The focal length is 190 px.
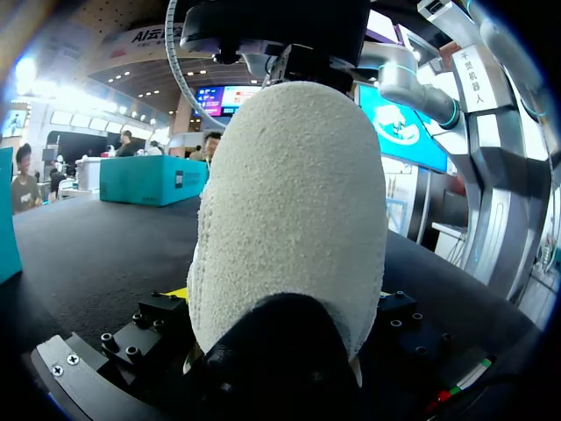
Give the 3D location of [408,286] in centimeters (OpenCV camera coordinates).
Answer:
(15.8, 8.7, 17.4)

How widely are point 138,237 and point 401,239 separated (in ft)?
1.738

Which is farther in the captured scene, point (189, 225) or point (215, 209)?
point (189, 225)

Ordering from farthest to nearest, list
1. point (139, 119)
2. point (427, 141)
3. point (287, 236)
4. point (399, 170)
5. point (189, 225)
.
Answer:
1. point (139, 119)
2. point (399, 170)
3. point (427, 141)
4. point (189, 225)
5. point (287, 236)

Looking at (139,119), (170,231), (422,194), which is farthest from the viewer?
(139,119)

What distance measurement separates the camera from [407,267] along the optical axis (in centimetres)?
22.8

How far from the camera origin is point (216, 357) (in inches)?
1.58

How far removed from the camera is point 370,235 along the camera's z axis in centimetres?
5.1

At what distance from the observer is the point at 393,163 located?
3179 millimetres

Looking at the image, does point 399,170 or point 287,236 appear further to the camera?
point 399,170

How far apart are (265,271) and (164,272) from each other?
0.164 metres

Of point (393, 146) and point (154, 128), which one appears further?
point (154, 128)

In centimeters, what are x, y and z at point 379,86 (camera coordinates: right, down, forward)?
(27.0, -34.4, 35.4)

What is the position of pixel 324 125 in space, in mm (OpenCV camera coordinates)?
(13, -26, 49)

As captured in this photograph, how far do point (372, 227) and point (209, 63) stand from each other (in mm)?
7087

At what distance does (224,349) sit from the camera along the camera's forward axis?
0.136 feet

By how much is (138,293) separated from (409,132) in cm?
197.8

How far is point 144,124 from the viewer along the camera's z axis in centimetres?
479.5

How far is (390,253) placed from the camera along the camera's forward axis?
28.1 cm

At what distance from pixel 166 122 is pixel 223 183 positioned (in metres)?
7.400

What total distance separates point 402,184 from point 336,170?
3.736 meters

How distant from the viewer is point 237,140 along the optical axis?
51mm

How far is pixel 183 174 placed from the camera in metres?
0.542
